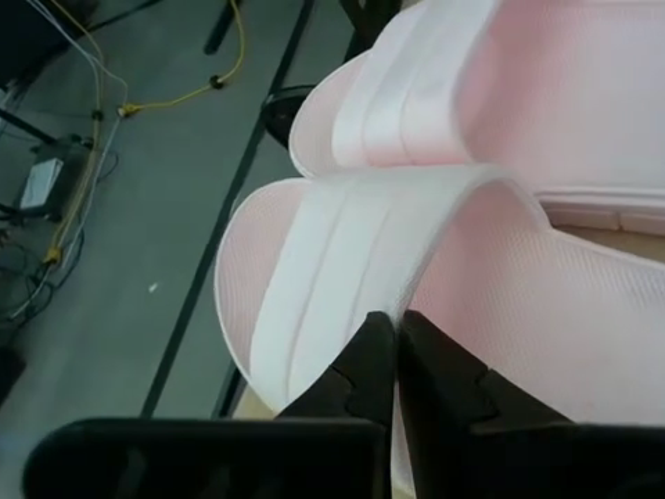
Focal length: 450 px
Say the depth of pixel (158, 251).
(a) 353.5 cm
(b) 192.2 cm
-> (b) 192.2 cm
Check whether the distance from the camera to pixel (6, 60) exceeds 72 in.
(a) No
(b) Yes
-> (b) Yes
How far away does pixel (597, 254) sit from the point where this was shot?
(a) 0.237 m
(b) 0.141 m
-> (b) 0.141 m
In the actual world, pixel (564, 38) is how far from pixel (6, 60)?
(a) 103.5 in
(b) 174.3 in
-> (b) 174.3 in
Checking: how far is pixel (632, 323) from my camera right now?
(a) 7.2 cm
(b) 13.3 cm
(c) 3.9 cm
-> (b) 13.3 cm
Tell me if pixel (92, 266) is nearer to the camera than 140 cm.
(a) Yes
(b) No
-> (b) No
